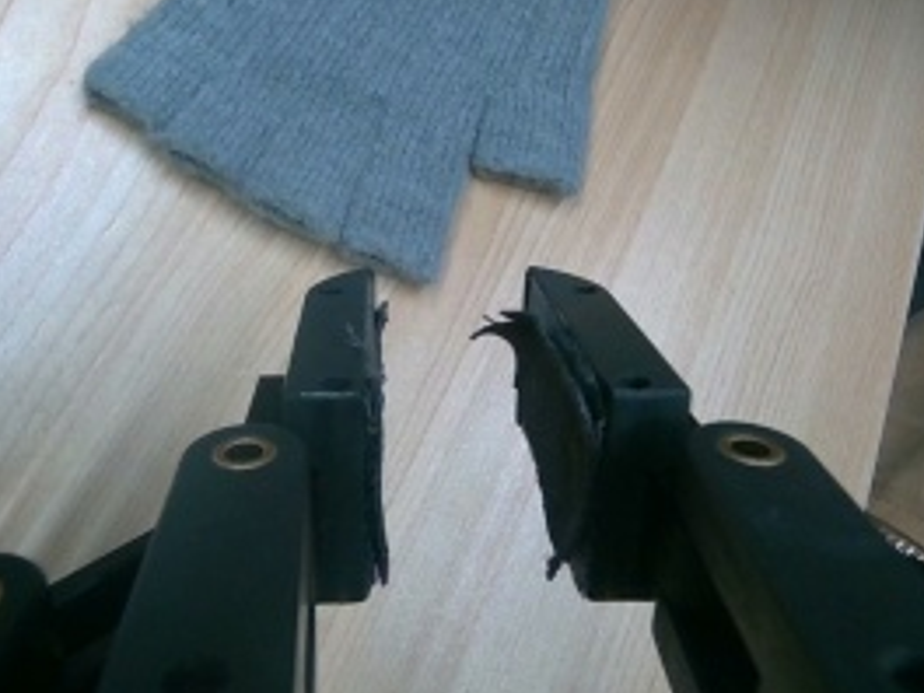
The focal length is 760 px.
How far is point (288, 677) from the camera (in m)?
0.05
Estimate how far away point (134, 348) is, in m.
0.16
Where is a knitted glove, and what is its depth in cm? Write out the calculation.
Position in the image: (351, 61)
Edges: (106, 105), (589, 105)
Apparent size = 589 - 106 = 483 px
Actual size: about 12.5 cm
Distance = focal length * actual size / apparent size = 760 * 12.5 / 483 = 19.7 cm
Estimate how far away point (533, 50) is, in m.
0.21
